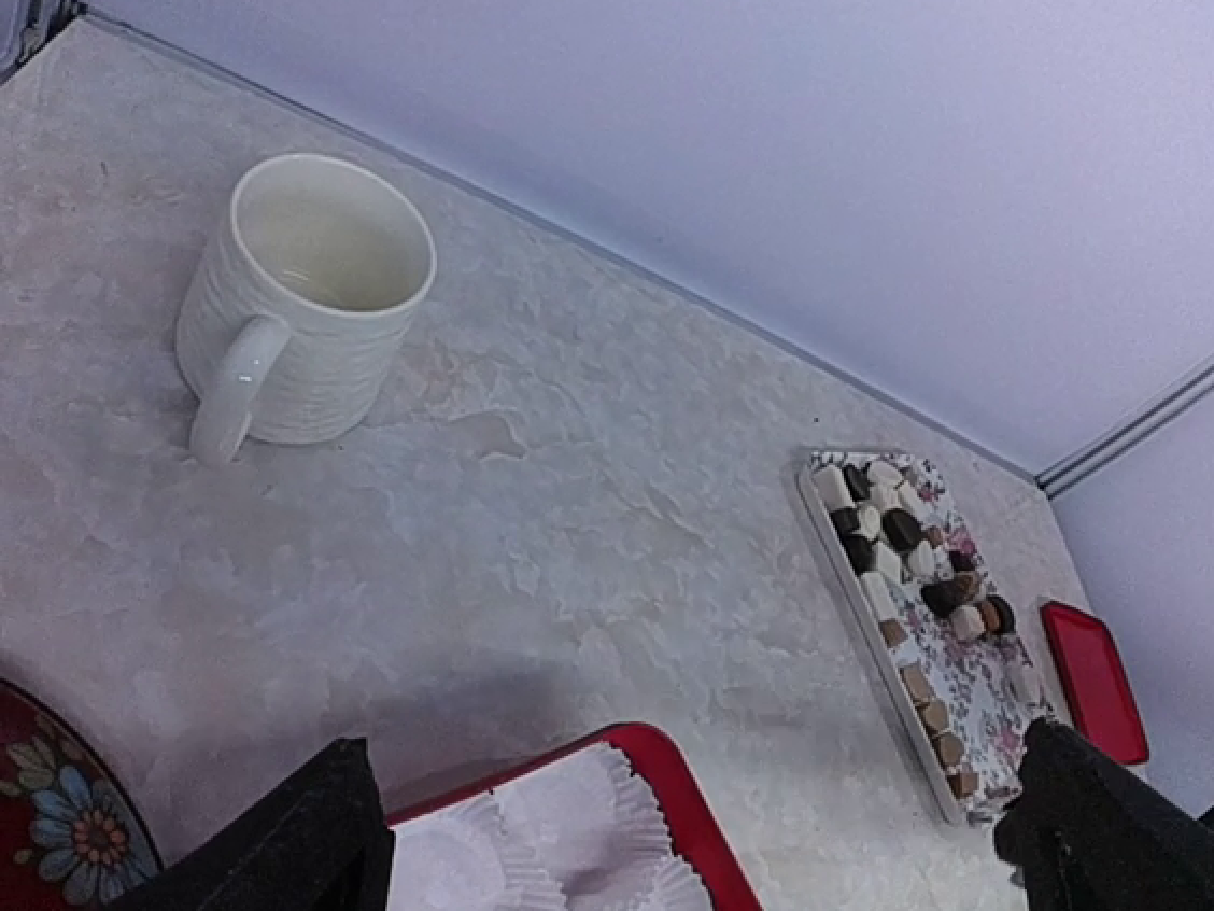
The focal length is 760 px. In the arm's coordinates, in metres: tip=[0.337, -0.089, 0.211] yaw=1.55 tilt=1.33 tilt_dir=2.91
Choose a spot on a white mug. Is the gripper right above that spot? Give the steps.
White mug: pixel (289, 362)
Going straight down, the gripper lands at: (324, 892)
Gap right in the image ≈ -0.075 m
Gap up in the image ≈ 0.167 m
Image right, in the arm's axes = (cos(yaw), sin(yaw)) = (cos(1.55), sin(1.55)) = (0.021, 1.000)
Image up, in the arm's axes = (-sin(yaw), cos(yaw)) = (-1.000, 0.021)
Move = gap right × image right + gap up × image up = -0.075 × (0.021, 1.000) + 0.167 × (-1.000, 0.021) = (-0.169, -0.071) m
New position = tip + move = (0.337, -0.089) + (-0.169, -0.071) = (0.168, -0.160) m
Length of the move = √((-0.169)² + (-0.071)²) = 0.183 m
Lined up (within 0.02 m)? 0.183 ≥ 0.02, so no
